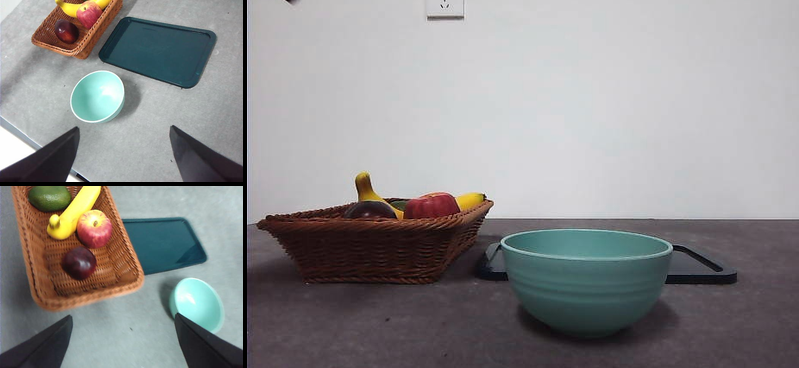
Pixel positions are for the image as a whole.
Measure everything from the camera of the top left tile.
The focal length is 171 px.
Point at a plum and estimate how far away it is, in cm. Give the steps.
Location: (66, 31)
Opposite edges: (60, 40), (71, 22)
Apparent size = sqrt((71 - 60)^2 + (40 - 22)^2) = 21 px
Physical size: about 6.0 cm
Depth = focal length * physical size / apparent size = 171 * 6.0 / 21 = 48.9 cm
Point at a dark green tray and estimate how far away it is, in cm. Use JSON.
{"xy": [157, 49], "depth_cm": 43.3}
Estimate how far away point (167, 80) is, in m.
0.383
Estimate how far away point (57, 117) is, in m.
0.425
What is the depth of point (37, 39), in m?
0.511
